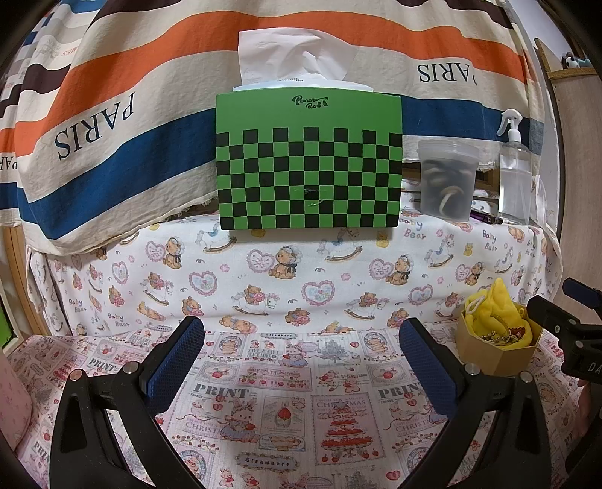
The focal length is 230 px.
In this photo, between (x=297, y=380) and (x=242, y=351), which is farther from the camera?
(x=242, y=351)

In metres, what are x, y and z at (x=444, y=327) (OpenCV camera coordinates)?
(0.201, 0.106, 0.262)

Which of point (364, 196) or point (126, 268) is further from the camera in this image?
point (126, 268)

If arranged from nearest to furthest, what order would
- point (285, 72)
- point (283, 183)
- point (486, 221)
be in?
point (283, 183) < point (285, 72) < point (486, 221)

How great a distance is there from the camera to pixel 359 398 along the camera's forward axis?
0.177 meters

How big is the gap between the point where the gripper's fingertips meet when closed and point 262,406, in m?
0.112

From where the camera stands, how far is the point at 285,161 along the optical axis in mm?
191

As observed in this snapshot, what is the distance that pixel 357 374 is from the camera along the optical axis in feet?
0.680

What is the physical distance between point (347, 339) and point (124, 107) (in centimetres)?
39.2

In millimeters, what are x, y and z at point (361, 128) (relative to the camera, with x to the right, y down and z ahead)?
(55, -110, 180)

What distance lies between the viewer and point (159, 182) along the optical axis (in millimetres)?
224

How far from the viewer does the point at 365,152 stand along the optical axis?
18.9 cm

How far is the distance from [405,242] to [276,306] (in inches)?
6.48

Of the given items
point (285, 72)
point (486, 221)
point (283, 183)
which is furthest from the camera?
point (486, 221)

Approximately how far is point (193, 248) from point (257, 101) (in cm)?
16.6

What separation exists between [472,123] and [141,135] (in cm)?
46.4

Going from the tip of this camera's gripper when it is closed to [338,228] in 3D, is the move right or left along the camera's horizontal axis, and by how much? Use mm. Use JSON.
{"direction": "right", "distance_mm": 40}

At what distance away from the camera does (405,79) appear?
0.836 ft

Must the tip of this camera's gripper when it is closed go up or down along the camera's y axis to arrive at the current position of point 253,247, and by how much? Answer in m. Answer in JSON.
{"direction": "up", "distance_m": 0.038}

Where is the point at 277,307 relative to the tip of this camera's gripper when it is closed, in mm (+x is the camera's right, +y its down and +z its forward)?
(-25, 30, 129)

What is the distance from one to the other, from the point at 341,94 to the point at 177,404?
0.317 m

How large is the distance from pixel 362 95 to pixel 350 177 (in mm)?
80

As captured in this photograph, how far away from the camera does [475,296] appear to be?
0.227 meters

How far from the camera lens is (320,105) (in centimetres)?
17.3

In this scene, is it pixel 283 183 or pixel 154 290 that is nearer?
pixel 283 183

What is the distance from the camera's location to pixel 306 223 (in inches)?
8.37

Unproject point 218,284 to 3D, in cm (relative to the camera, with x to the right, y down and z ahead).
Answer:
(-9.2, 3.8, 25.0)
